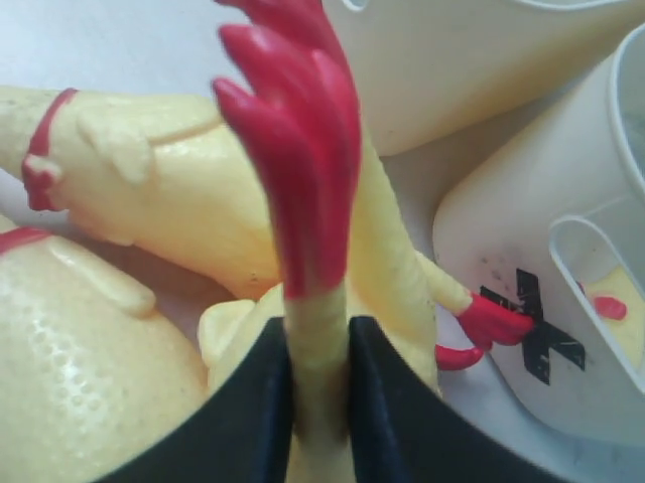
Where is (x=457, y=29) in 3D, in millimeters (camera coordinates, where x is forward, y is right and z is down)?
(179, 49, -69)

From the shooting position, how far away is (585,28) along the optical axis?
0.611 ft

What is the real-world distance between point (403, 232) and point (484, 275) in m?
0.11

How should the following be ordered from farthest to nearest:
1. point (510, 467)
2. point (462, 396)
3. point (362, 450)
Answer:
point (462, 396) → point (362, 450) → point (510, 467)

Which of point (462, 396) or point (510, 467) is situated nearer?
point (510, 467)

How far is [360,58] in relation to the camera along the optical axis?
8.58 inches

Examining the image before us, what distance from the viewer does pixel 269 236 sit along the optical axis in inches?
7.56

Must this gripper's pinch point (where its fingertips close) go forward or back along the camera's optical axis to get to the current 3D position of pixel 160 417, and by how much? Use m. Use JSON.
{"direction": "forward", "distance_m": 0.036}

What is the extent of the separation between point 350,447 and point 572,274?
0.14 meters

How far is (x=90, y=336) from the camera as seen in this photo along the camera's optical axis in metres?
0.16

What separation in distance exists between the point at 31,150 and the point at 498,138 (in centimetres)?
26.9

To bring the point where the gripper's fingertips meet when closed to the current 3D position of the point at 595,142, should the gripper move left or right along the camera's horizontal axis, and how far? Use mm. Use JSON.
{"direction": "right", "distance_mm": 91}

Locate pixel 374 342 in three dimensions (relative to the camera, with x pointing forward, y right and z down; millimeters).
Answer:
(100, 11, 25)

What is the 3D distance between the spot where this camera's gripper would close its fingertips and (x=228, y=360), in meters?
0.06

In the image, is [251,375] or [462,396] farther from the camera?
[462,396]

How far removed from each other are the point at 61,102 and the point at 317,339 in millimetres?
142

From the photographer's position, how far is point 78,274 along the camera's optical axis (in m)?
0.18

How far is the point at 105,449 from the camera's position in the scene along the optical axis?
144mm

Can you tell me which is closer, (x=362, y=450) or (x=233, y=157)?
(x=362, y=450)

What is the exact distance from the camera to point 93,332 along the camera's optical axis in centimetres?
16.6

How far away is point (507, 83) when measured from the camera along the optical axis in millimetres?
222

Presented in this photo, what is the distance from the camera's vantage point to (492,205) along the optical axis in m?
0.23

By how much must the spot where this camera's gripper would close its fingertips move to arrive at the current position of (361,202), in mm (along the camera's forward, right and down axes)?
(15, 12, -37)

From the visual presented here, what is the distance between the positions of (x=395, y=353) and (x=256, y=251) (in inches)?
4.25

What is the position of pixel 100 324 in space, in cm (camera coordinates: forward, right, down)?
(16.9, -7.5, 3.5)

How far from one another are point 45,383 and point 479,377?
0.697 feet

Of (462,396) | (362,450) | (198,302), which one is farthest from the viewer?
(462,396)
